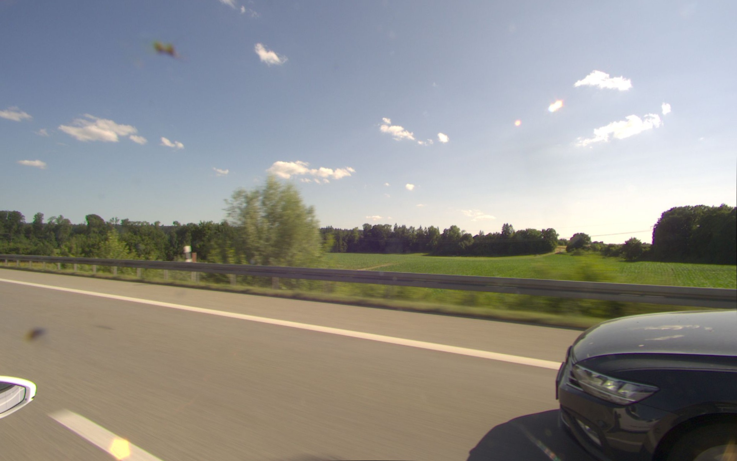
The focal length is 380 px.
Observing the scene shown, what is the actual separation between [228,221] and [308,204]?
409cm

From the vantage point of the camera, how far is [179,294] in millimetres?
10476

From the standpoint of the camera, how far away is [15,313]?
25.5ft

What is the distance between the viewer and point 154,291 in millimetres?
10999

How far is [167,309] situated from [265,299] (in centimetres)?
223

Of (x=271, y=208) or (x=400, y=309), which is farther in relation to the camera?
(x=271, y=208)

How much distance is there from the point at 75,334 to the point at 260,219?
46.0 feet

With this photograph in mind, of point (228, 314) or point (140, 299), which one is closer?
point (228, 314)

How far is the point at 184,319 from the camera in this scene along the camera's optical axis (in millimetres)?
7154

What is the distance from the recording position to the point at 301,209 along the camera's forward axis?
60.3 ft

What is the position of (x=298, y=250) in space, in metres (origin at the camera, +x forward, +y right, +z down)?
(19.37, -3.61, 0.63)

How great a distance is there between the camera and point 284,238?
1874cm

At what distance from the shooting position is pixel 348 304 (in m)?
8.82

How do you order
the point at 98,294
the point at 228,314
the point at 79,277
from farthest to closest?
the point at 79,277, the point at 98,294, the point at 228,314

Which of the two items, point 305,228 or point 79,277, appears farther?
point 305,228

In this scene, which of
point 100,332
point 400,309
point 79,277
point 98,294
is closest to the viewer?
point 100,332

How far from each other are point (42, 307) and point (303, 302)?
5777 mm

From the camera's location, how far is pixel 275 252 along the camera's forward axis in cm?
1771

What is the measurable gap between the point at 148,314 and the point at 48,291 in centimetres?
580

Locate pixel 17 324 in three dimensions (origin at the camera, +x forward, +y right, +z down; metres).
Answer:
(6.80, -6.34, 1.50)

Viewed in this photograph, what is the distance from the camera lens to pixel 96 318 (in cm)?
726

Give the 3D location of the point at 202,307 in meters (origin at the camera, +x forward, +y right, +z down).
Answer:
(8.40, -3.72, 1.51)

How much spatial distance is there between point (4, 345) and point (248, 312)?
12.0ft
